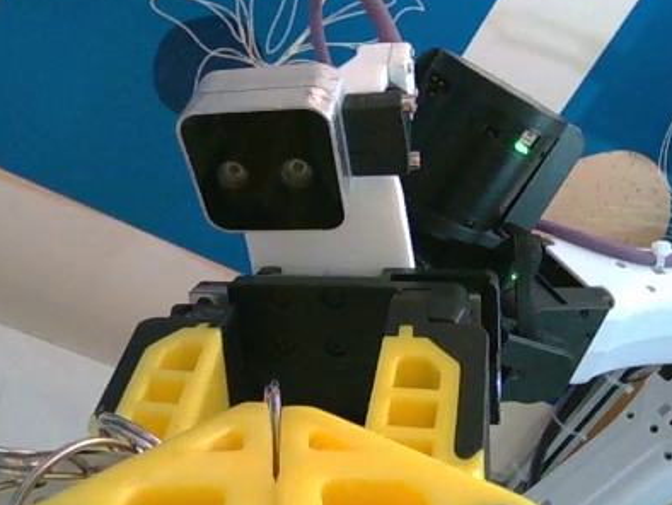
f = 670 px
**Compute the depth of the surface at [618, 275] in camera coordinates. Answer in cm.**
The distance from the camera to the surface at [618, 275] is 35.5 cm.

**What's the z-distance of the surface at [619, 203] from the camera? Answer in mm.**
The surface at [619, 203] lies at roughly 764 mm from the camera.

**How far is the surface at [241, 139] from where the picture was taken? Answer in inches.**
The estimated depth of the surface at [241, 139] from the camera is 6.8 in.

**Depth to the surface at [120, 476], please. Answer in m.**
From the viewpoint of this photo, the surface at [120, 476] is 0.072 m away.

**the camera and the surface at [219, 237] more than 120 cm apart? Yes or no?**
No

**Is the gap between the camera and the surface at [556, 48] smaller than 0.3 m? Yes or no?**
No

